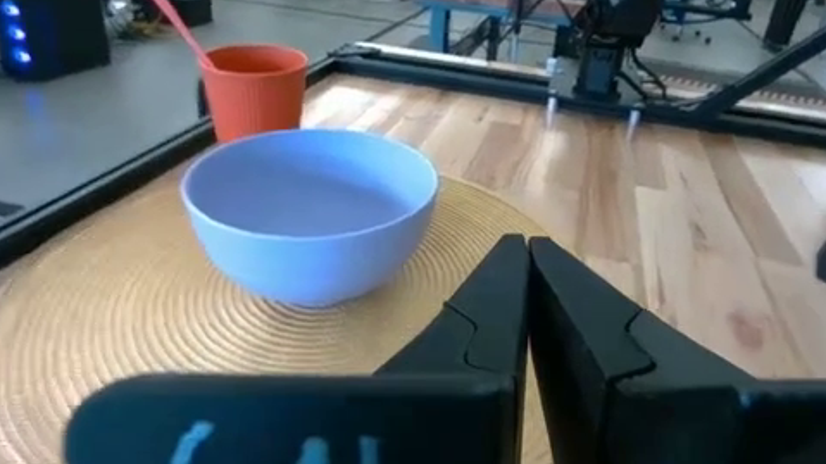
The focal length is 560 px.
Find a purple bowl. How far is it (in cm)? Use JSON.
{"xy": [311, 206], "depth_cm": 39.9}
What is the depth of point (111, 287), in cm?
34.5
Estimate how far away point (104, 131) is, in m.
2.554
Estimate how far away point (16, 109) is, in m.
2.705
